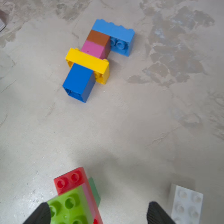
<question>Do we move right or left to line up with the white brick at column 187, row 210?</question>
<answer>Right</answer>
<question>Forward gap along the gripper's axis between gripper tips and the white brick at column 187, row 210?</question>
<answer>6.2 centimeters</answer>
